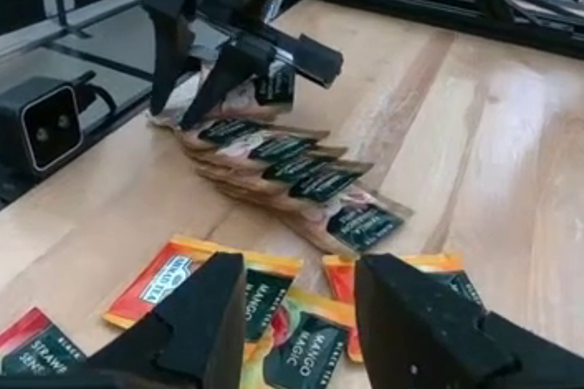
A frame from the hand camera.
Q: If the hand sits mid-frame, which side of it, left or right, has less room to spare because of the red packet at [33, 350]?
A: left
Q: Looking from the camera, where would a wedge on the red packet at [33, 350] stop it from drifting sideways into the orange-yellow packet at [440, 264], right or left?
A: right
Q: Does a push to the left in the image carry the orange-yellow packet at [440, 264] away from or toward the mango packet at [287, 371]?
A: toward
